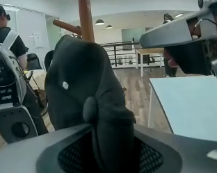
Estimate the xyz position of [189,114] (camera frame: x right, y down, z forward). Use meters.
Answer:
(0.397, 0.148, 0.443)

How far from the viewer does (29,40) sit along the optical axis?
2.19 metres

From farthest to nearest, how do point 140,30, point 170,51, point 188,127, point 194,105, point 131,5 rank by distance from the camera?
point 140,30
point 131,5
point 194,105
point 188,127
point 170,51

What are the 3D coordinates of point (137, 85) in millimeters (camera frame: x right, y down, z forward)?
(738, -27, 2572)

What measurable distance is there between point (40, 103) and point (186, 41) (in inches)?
100.68

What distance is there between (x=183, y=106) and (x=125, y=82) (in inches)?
90.75

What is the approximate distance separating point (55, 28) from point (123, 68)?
3.05 meters

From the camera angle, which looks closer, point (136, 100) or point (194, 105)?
point (194, 105)

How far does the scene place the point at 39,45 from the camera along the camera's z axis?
8.380 feet

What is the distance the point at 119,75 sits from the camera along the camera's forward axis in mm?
3318

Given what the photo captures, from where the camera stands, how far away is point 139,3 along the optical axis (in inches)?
114.32

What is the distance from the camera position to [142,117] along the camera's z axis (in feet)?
5.24

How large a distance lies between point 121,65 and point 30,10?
3.57 meters

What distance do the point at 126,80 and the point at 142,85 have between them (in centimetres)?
50.5

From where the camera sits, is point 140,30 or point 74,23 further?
point 140,30

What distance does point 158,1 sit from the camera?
2.74 meters

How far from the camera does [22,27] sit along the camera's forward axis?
1881 millimetres

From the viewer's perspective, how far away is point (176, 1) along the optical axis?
260.1 centimetres

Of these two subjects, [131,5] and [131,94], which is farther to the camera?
[131,5]

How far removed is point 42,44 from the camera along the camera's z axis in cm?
267.6

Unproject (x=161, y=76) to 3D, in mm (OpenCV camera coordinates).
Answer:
(1562, -285, 2918)

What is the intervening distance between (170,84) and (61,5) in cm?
459.2

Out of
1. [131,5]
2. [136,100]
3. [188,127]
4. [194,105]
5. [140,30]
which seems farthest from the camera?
[140,30]
